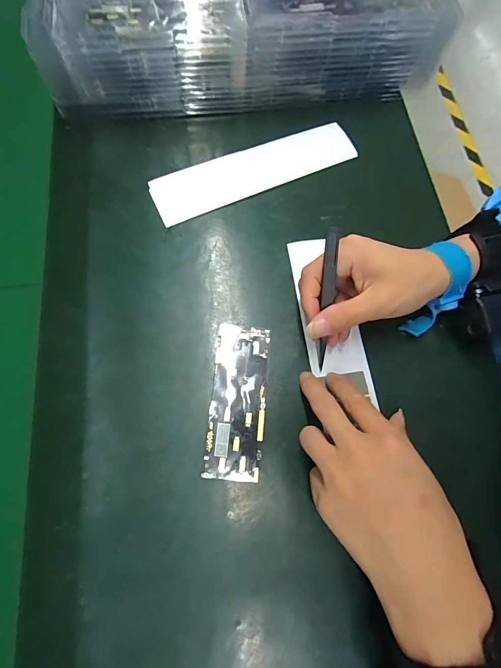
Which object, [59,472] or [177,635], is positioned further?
[59,472]

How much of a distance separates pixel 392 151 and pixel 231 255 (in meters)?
0.22

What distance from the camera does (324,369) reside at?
0.30 metres

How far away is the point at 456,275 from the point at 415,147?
0.19 m

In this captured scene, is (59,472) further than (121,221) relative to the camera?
No

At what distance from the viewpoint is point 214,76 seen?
0.35 meters

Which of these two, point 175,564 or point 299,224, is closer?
point 175,564

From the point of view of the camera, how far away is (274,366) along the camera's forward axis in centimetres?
29.8

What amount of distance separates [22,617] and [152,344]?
204 millimetres

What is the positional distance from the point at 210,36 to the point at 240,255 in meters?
0.20

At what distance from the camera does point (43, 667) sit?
0.23 metres

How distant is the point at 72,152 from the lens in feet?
1.19

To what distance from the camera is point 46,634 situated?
0.23 meters

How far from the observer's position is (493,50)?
1616 millimetres

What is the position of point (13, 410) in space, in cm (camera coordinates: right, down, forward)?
(-26.8, 8.6, 39.6)

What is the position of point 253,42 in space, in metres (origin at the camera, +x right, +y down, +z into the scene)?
(0.003, -0.275, 0.330)

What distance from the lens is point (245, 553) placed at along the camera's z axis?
25.4cm

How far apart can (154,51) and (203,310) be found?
249 millimetres

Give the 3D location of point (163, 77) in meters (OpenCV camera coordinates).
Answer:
(-0.087, -0.256, 0.349)

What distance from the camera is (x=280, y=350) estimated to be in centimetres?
30.3

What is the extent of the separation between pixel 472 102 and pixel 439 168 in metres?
0.91
